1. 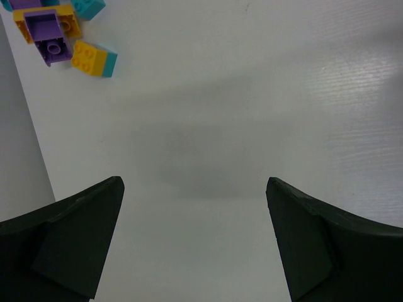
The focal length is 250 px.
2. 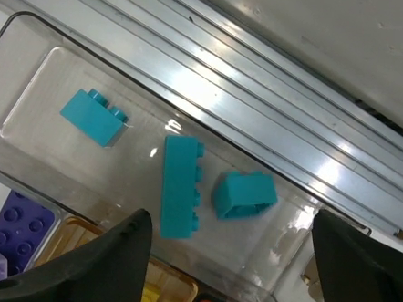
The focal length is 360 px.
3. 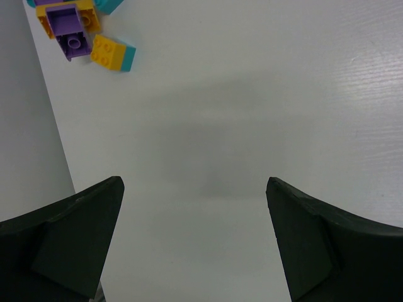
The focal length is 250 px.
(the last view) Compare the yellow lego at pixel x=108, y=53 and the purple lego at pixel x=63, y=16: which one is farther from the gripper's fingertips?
the purple lego
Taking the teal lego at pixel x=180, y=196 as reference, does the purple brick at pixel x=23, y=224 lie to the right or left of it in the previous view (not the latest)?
left
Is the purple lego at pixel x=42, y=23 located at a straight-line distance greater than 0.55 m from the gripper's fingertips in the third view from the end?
no
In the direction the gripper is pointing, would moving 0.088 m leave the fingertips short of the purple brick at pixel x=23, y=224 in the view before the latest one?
no
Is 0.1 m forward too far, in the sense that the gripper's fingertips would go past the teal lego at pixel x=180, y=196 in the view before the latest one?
yes
